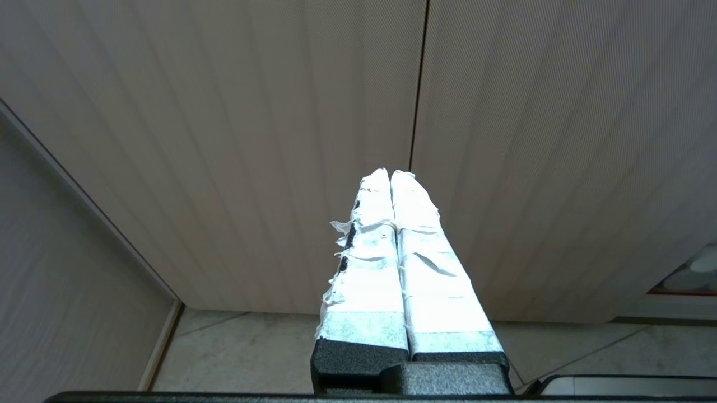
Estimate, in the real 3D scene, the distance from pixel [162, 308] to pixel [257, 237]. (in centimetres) Somewhere around 36.1 centimetres.
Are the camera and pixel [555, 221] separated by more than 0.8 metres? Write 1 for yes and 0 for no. 0
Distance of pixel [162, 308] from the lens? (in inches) 29.0 inches from the camera.
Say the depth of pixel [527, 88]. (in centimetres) Close to 32.6 centimetres.
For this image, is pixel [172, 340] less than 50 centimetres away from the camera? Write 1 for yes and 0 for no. 0
